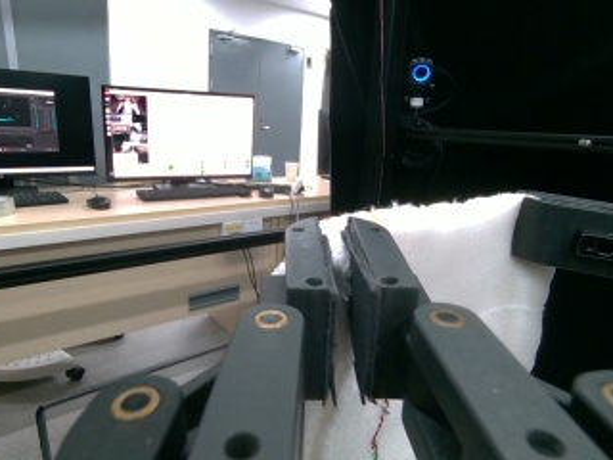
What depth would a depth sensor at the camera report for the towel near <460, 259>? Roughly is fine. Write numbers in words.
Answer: sixteen centimetres
